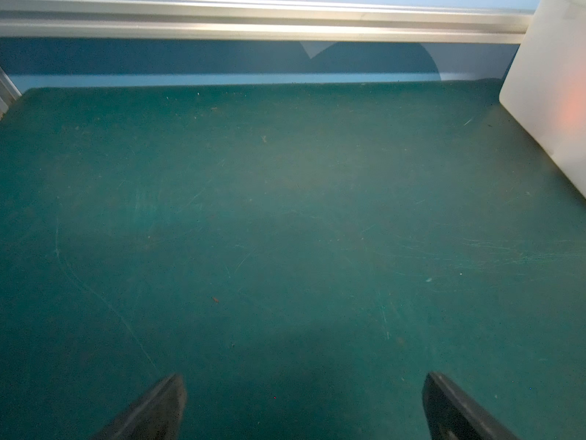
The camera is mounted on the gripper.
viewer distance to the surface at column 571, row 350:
0.14 m
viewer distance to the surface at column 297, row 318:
0.16 m
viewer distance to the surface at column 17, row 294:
0.16 m
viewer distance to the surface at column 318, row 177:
0.24 m
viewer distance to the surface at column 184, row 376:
0.14 m
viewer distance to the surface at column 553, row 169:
0.25 m
